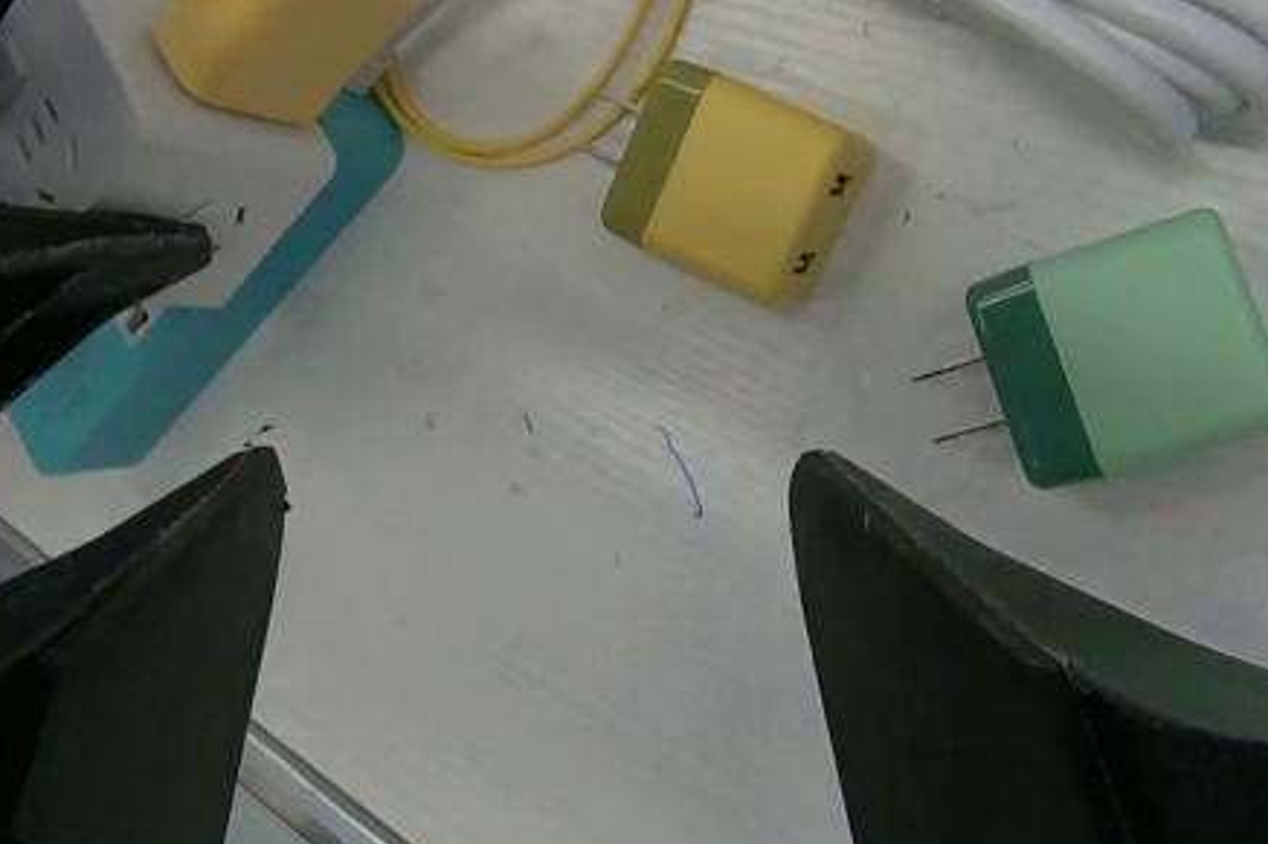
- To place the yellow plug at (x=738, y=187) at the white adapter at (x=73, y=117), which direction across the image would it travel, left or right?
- Left
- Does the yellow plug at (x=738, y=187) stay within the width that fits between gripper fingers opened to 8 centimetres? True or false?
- True
